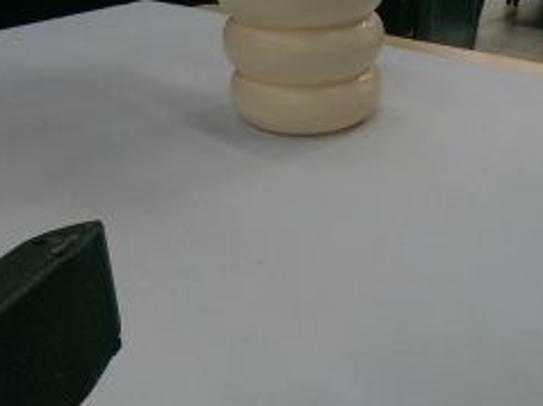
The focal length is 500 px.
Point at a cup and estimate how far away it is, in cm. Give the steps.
Position in the image: (304, 46)
Endpoints: (227, 53), (377, 53)
Size in the image = 377 - 227 = 150 px
Real size ≈ 9.3 cm
Depth = focal length × real size / size in the image = 500 × 9.3 / 150 = 31.0 cm
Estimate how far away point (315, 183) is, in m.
0.273
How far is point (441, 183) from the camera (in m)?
0.269
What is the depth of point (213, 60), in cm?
45.7
